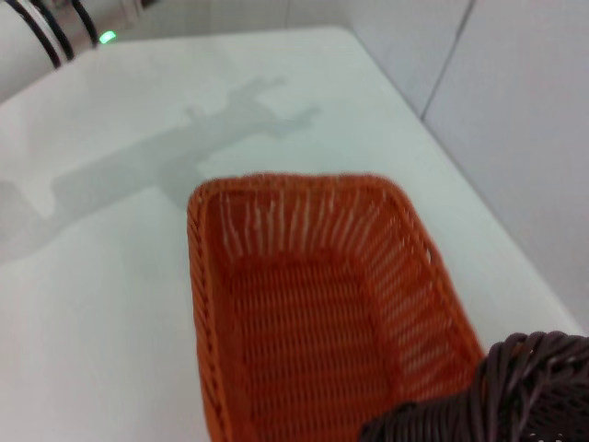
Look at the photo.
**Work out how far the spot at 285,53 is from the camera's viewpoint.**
The spot at 285,53 sits about 77.0 centimeters away.

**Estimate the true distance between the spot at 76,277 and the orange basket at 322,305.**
About 21.6 centimeters apart.

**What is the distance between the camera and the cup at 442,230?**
I can't spot any cup.

